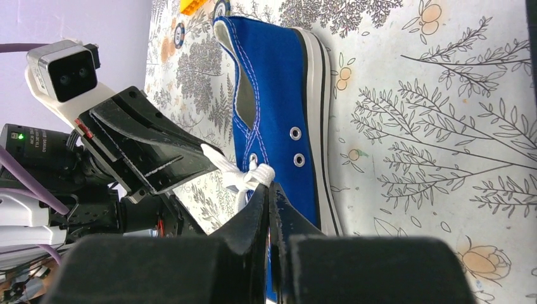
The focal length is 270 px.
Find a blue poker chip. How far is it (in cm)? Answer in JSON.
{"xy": [180, 28], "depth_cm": 43.8}
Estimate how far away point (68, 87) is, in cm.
24.1
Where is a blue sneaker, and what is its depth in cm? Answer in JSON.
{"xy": [278, 54], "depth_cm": 18.2}
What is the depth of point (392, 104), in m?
0.169
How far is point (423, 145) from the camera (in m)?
0.155
